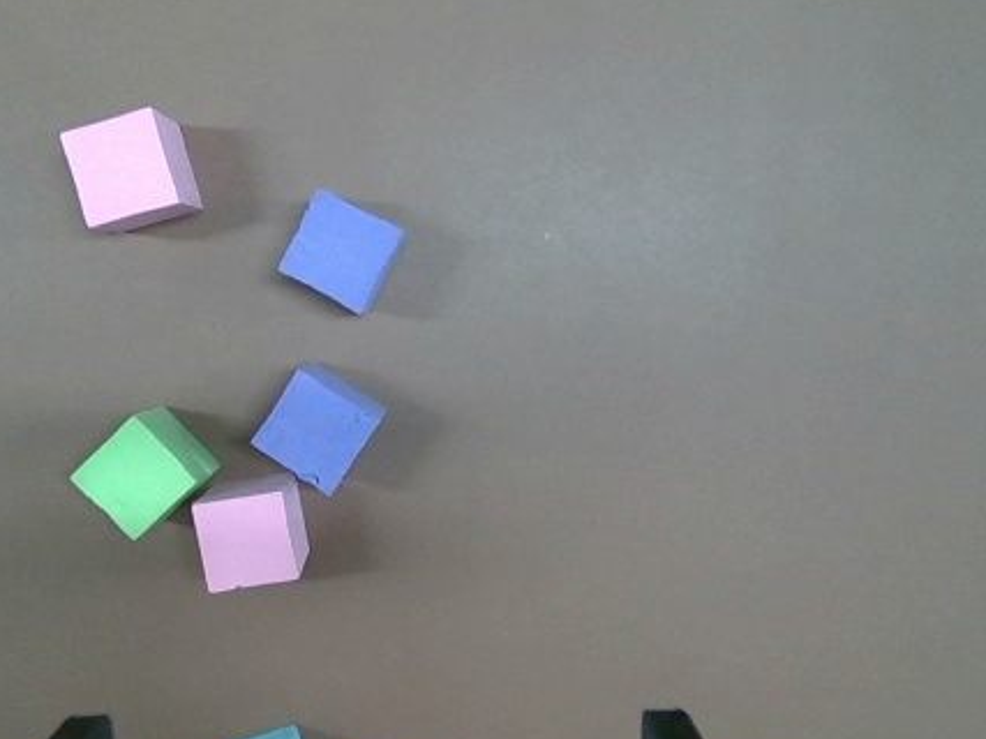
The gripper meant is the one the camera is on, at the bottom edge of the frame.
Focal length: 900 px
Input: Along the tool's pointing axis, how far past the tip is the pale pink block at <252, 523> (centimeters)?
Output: 40.4cm
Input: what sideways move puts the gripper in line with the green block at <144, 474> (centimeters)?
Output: left: 17.5cm
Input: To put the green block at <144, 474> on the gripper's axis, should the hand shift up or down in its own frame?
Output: down
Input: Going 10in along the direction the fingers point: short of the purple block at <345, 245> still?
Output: yes
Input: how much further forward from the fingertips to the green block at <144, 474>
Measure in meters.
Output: 0.411m
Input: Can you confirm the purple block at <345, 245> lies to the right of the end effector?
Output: no
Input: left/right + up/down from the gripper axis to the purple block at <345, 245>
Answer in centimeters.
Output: left: 4.4cm, up: 10.8cm
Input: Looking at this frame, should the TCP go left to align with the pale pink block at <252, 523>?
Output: yes
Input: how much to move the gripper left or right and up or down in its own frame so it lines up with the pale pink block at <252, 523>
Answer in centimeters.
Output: left: 10.4cm, down: 6.7cm
